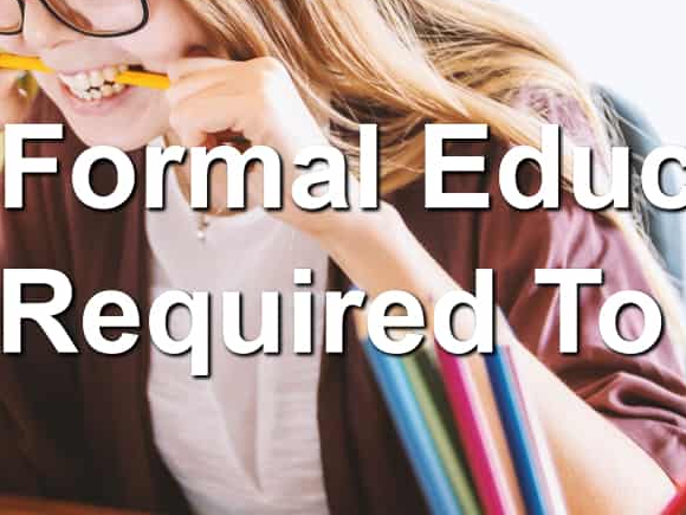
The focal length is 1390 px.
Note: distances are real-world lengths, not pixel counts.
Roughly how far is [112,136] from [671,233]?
0.49 metres

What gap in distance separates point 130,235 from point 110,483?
0.24 m

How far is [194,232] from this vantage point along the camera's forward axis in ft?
4.29

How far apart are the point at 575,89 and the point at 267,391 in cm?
38

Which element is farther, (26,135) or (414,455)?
(26,135)

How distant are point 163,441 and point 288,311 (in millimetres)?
172

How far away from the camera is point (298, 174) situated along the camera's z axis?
938mm

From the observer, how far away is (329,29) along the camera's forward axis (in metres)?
1.11

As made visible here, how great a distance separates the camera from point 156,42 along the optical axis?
109 centimetres

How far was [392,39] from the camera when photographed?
3.74 feet

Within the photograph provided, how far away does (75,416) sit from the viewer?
4.46ft

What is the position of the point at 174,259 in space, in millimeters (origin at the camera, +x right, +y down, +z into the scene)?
(-159, 2, 1312)

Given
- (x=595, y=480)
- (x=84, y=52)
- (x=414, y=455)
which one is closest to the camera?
(x=414, y=455)

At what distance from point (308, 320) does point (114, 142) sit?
0.23m

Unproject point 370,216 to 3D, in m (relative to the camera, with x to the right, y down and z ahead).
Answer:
(0.02, -0.03, 0.91)

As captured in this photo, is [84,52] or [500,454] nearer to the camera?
[500,454]

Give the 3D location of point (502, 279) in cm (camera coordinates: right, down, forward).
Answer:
(13, 2, 112)

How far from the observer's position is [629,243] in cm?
114

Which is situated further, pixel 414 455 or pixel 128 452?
pixel 128 452

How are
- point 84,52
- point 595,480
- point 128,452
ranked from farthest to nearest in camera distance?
point 128,452, point 84,52, point 595,480

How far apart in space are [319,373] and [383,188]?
0.17m

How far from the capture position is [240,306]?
1289 millimetres

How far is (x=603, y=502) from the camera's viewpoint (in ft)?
2.89
